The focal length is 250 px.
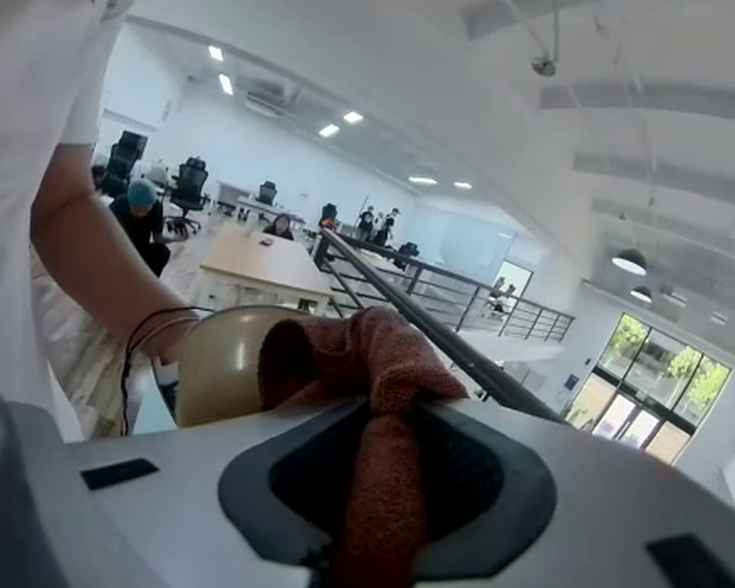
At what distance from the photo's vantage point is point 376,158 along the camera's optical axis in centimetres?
592.9

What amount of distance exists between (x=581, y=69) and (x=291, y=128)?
6.338 metres

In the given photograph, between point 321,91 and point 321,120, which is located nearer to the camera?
point 321,91

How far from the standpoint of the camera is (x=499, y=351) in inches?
176.25

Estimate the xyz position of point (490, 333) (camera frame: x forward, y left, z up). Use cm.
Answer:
(464.7, -241.3, -81.6)

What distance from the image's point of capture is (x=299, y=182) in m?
6.473

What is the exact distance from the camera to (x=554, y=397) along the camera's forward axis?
5.873 metres

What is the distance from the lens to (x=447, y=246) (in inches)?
234.70

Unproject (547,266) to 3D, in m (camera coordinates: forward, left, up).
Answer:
(4.635, -3.862, 0.533)

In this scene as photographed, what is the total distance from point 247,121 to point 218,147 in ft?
3.160

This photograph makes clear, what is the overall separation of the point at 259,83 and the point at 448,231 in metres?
5.977

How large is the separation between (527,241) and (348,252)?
15.945 ft

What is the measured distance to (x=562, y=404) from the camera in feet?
18.683

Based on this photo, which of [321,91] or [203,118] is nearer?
[321,91]

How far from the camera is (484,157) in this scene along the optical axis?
8.975 feet

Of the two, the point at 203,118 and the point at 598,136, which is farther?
the point at 203,118

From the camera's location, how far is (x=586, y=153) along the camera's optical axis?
9.660ft

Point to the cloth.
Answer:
(375,343)
